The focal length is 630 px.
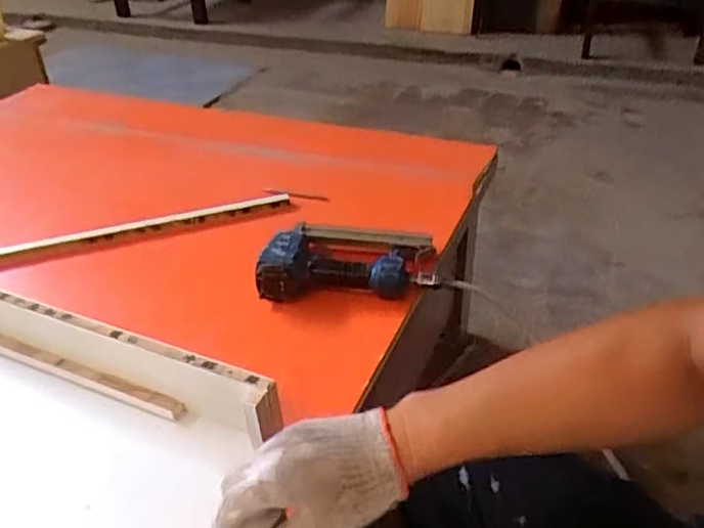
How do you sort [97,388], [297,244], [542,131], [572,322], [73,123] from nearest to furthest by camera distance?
[97,388]
[297,244]
[73,123]
[572,322]
[542,131]

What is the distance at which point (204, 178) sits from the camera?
1.41 metres

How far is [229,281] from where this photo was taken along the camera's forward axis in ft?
3.66

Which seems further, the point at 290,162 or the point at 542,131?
the point at 542,131

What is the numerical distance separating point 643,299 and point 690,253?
0.701 feet

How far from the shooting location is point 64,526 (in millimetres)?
670

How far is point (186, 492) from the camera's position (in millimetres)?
670

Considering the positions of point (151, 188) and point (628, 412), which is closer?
point (628, 412)

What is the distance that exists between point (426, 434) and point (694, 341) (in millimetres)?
201

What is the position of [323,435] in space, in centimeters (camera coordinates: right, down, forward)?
(-2.1, 12.9, 47.5)

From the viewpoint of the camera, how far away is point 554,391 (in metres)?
0.47

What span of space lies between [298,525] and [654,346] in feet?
0.94

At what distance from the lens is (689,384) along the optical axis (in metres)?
0.45

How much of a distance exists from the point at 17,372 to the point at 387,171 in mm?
720

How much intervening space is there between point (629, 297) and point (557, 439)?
55.98 inches

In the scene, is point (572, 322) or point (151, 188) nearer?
point (151, 188)

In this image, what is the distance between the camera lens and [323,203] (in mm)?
1150

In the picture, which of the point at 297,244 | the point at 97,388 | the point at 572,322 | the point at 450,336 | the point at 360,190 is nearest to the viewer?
the point at 97,388

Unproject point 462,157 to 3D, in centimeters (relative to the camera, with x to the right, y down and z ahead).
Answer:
(22.2, -21.6, 127.2)

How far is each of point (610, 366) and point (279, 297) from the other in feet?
1.64

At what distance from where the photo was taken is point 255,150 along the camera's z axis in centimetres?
132.4

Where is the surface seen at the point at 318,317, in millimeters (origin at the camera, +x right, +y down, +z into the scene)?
(-45, 72, 848)

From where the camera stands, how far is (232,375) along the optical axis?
624mm
